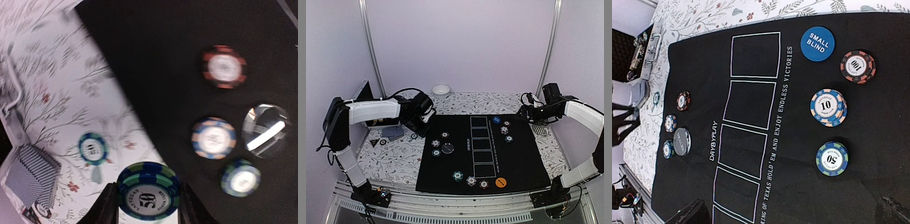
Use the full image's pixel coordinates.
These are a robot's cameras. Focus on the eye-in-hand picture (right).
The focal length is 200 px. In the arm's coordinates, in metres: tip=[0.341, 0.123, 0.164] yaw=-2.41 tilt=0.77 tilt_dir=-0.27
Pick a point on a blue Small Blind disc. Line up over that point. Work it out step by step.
Blue Small Blind disc: pixel (817, 43)
Going straight down, the gripper lands at: (851, 171)
Offset right in the image ≈ -0.030 m
Offset up in the image ≈ 0.168 m
Image right, in the arm's axes = (cos(yaw), sin(yaw)) = (cos(-2.41), sin(-2.41)) = (-0.744, -0.668)
Image up, in the arm's axes = (-sin(yaw), cos(yaw)) = (0.668, -0.744)
Move = offset right * image right + offset up * image up = -0.030 * (-0.744, -0.668) + 0.168 * (0.668, -0.744) = (0.135, -0.105) m
New position = tip + move = (0.341, 0.123) + (0.135, -0.105) = (0.476, 0.018) m
Length of the move = sqrt(0.135^2 + (-0.105)^2) = 0.171 m
Lined up to begin with (within 0.02 m)? 0.171 >= 0.02, so no
